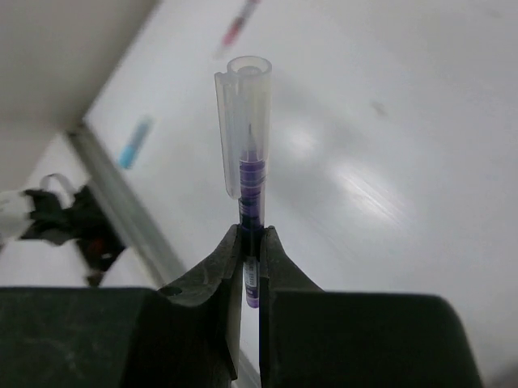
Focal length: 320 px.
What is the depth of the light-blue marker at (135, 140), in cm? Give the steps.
Real span ~ 11.5 cm
Endpoints: (122, 167), (147, 116)
Span in the image = sqrt((147 - 122)**2 + (167 - 116)**2) = 57 px
Depth = focal length * real span / span in the image = 320 * 11.5 / 57 = 64.6 cm
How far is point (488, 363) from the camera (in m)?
0.33
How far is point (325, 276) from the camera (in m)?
0.42
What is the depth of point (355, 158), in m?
0.43
